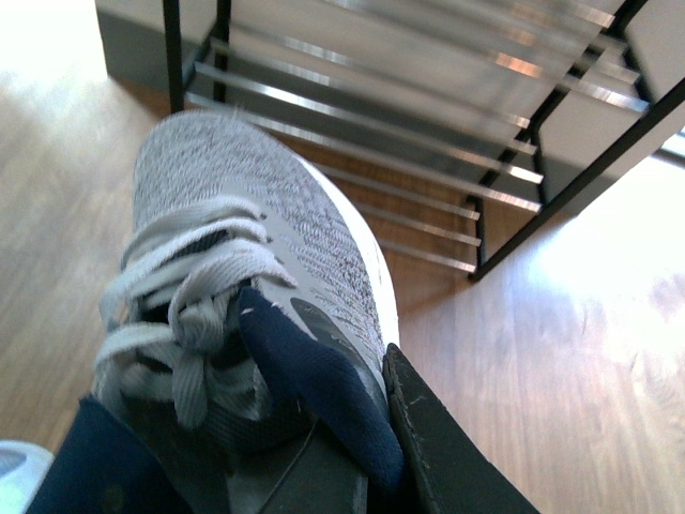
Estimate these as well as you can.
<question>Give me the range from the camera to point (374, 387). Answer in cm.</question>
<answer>7.8 centimeters</answer>
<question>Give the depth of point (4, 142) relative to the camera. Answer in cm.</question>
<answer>60.4 centimeters</answer>
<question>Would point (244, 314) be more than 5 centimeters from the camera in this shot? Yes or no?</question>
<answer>yes</answer>
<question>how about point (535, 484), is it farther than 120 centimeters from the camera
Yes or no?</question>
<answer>no</answer>
